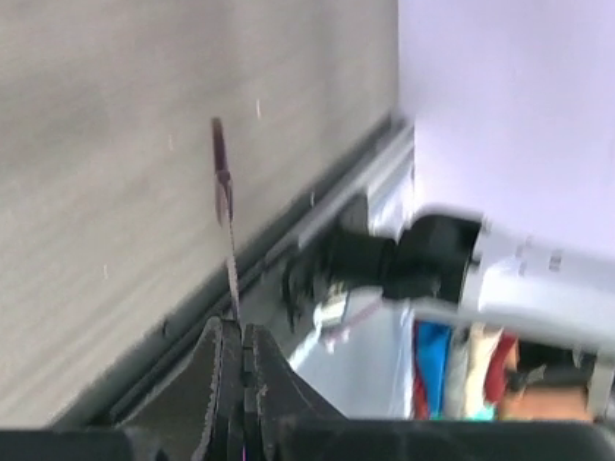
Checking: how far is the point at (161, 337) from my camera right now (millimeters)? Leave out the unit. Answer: 394
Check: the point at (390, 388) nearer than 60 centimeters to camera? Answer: No.
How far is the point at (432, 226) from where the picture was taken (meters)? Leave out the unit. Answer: 0.541
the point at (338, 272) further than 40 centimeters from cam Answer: Yes.
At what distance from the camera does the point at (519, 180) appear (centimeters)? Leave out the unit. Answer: 82.3
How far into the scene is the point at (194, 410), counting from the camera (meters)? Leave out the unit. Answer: 0.084
